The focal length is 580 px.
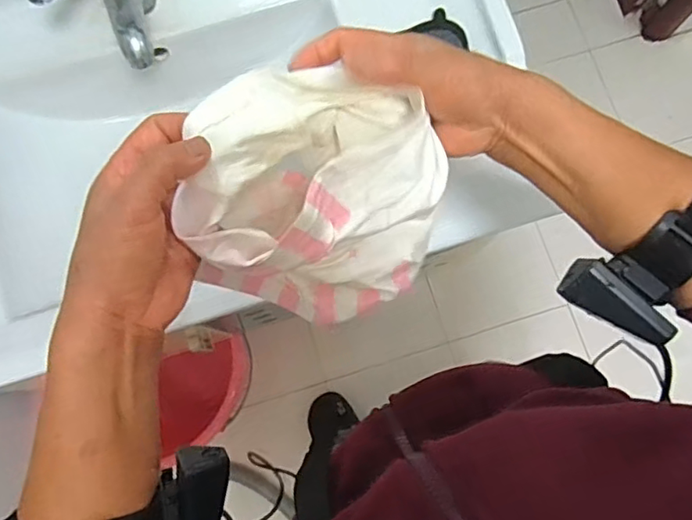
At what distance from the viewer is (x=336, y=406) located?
126.3 centimetres

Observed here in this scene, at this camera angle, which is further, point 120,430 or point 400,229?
point 400,229

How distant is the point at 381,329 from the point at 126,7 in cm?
92.3

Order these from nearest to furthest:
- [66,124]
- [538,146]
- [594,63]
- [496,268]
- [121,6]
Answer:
[538,146] < [121,6] < [66,124] < [496,268] < [594,63]

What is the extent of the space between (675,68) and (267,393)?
1.280 m

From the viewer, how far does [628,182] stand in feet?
1.113

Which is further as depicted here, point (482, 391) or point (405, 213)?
point (482, 391)

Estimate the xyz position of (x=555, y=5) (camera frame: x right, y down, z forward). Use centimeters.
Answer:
(53.2, -64.4, 147.2)

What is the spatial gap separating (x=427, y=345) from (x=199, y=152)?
43.40 inches

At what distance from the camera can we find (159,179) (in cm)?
28.9

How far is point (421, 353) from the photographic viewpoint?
1347 mm

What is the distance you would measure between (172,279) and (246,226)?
0.053 metres

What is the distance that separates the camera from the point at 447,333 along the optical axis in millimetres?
1331

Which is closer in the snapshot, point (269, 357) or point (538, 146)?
point (538, 146)

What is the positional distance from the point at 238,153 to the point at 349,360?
1.064m

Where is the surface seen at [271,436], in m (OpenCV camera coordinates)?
(-0.162, 0.385, 1.265)

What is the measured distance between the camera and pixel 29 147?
66.9 centimetres

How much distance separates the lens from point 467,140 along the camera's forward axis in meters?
0.369

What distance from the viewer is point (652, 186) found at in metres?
0.335

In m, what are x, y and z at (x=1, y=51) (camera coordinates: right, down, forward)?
(-0.390, -0.236, 0.657)

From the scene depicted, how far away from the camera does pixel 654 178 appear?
33.5 centimetres

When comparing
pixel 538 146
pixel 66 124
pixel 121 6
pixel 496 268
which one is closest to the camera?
pixel 538 146

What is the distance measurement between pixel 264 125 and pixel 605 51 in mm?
1390
